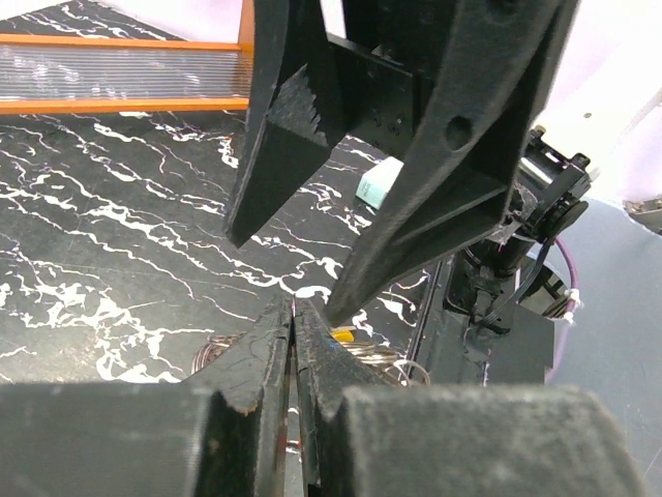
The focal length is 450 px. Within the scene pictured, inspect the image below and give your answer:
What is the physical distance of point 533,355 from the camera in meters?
0.440

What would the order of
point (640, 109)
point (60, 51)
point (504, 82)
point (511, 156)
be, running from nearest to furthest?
point (504, 82), point (511, 156), point (640, 109), point (60, 51)

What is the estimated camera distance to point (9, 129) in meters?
0.466

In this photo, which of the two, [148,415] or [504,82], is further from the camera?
[504,82]

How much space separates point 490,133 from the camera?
0.484ft

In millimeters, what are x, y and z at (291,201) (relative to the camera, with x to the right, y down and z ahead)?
(-46, -53, 506)

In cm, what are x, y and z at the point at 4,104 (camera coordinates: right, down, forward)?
(-35.8, -15.8, 46.3)

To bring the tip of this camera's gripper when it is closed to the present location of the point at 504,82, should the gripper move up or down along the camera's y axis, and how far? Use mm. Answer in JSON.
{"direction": "up", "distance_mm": 61}

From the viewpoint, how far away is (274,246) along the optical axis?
450mm

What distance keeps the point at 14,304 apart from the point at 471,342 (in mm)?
397

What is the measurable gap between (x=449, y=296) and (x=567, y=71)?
38.9 cm

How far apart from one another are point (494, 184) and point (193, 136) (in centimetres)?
46.2

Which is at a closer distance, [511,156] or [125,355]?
[511,156]

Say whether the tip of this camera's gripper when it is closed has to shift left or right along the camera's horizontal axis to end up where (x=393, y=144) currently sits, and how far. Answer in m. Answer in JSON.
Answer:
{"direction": "right", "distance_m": 0.040}

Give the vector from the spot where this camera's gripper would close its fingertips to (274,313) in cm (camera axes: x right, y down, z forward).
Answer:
(-0.2, -0.2, -2.8)

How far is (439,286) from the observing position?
1.560 feet

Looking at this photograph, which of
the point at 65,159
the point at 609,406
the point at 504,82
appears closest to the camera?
the point at 504,82

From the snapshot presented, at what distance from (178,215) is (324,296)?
0.169 m

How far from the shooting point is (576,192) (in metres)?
0.418

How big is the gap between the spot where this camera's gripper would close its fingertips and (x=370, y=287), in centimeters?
3.1

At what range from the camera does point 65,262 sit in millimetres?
370

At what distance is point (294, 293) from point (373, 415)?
0.386 meters

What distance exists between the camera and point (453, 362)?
41.2 centimetres

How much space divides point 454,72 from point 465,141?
0.061 feet

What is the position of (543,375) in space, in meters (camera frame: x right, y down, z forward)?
(0.197, 0.118, 0.427)

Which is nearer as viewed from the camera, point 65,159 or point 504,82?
point 504,82

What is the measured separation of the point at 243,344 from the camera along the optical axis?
0.097m
